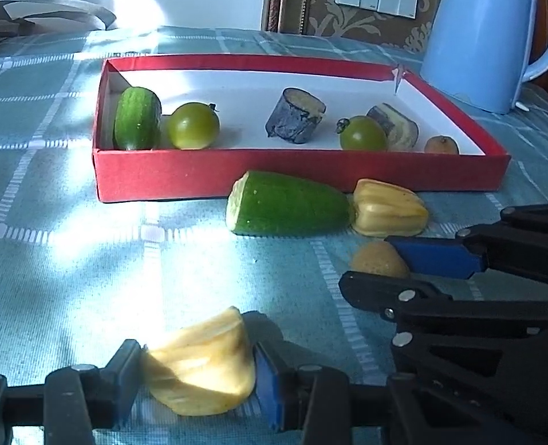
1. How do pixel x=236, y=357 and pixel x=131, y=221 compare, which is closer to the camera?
pixel x=236, y=357
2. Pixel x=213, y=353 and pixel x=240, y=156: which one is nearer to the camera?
pixel x=213, y=353
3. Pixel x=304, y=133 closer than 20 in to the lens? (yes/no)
yes
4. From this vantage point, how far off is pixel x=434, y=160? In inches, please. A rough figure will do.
11
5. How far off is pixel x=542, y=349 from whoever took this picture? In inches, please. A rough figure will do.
4
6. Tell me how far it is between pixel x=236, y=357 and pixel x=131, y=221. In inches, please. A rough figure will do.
5
